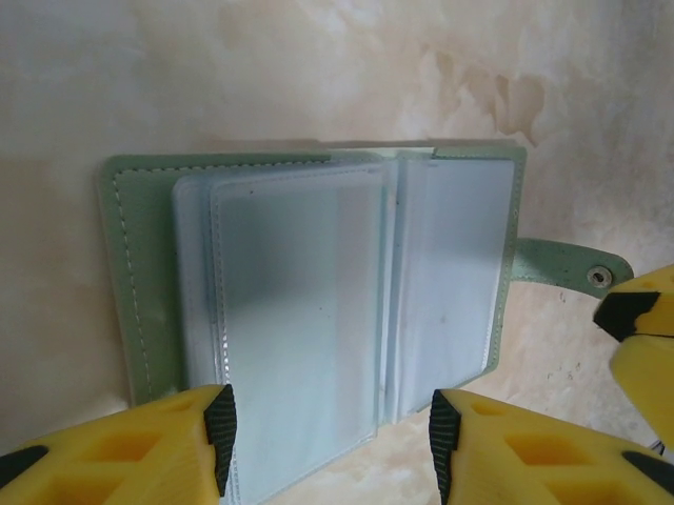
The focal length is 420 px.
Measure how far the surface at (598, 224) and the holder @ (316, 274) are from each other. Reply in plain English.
Close to 22.1 centimeters.
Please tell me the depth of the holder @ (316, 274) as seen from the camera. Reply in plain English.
I'd estimate 11.5 centimeters.
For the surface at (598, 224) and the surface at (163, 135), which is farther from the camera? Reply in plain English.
Looks like the surface at (598, 224).
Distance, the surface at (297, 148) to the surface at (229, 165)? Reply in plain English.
It's about 2.0 centimeters.
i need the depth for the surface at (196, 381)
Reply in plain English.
It's 10.1 centimeters away.
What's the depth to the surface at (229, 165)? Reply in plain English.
Approximately 10.0 centimeters.
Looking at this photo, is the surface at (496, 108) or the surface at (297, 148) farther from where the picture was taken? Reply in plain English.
Probably the surface at (496, 108).
